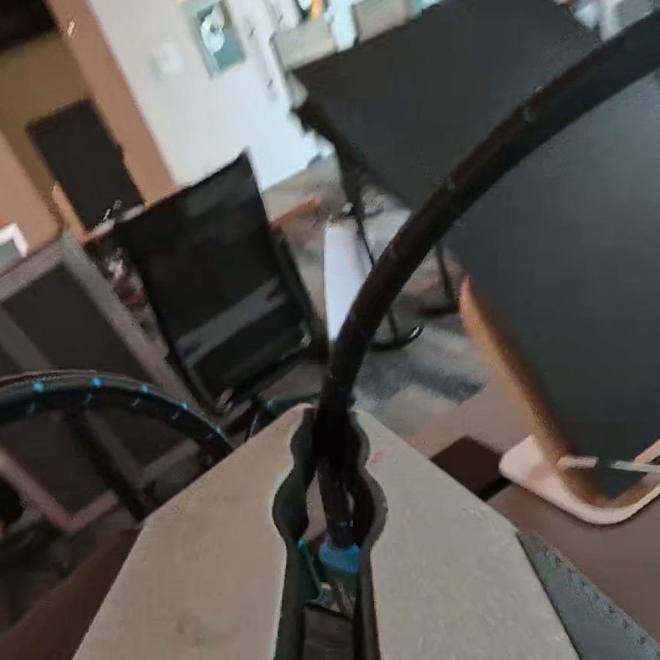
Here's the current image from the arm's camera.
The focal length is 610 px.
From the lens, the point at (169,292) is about 183.7 cm away.
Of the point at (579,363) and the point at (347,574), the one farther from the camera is the point at (579,363).
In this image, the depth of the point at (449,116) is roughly 58.2 cm.
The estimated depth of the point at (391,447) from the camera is 11.3 cm.
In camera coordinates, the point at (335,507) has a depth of 13.5 cm.
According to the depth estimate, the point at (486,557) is 8.4 cm from the camera.
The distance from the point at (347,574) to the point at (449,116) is 40.0 cm.
